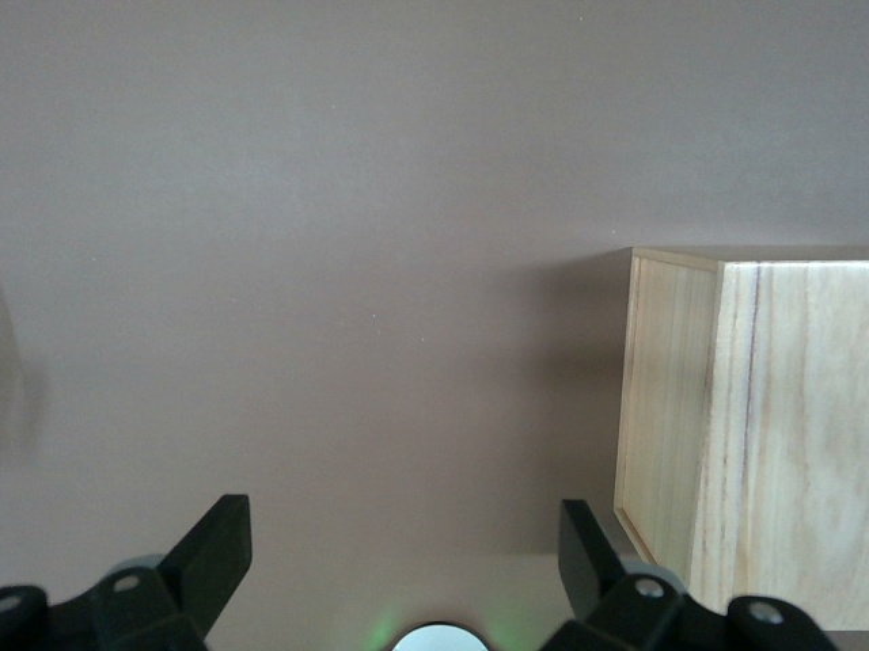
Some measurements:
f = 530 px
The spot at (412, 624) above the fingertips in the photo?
no
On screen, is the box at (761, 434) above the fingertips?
yes
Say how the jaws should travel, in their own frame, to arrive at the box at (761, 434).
283 mm right, 50 mm down, 276 mm forward
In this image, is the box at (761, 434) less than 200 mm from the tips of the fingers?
no
